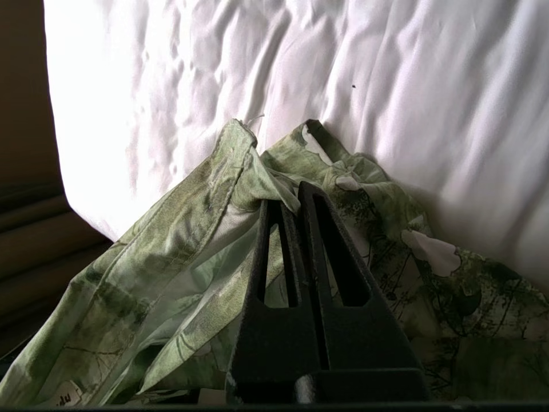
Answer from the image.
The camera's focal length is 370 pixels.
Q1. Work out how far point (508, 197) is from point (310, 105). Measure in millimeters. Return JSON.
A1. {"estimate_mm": 171}

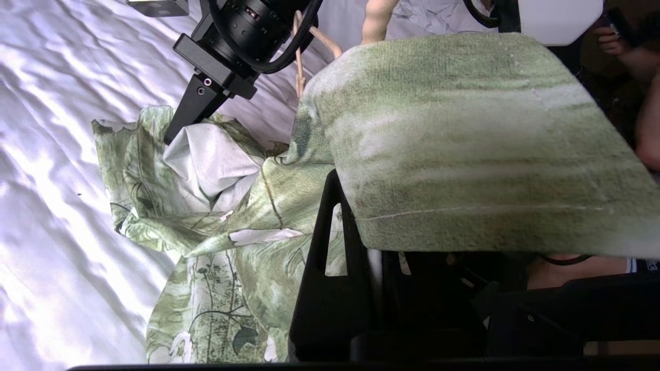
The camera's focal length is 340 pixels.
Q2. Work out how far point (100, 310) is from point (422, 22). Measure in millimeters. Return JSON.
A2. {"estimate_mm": 1356}

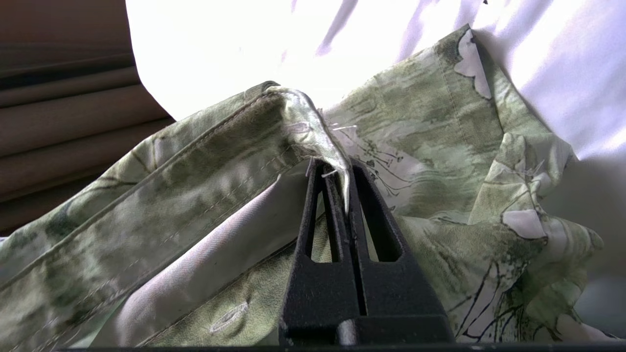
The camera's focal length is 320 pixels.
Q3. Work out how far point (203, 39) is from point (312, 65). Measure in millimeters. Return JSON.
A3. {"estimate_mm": 193}

